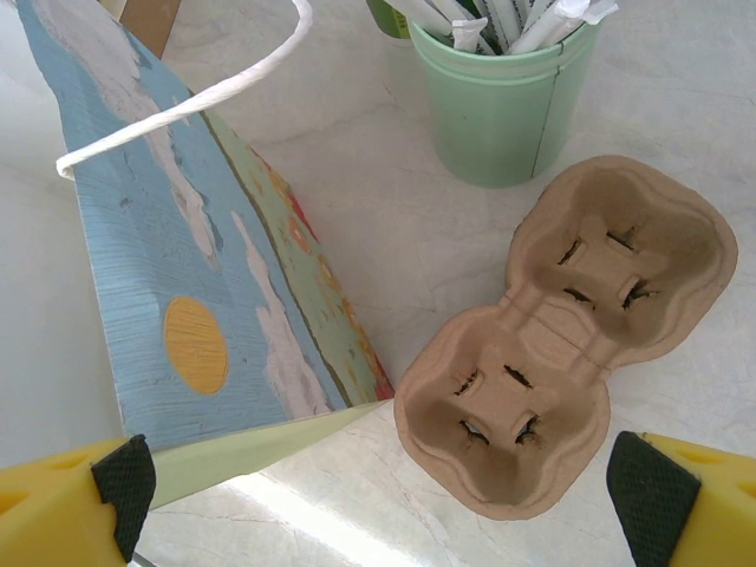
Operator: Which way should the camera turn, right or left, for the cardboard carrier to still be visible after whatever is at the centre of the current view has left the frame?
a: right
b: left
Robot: a
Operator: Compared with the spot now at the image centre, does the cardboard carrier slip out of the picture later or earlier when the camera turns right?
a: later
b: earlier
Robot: a
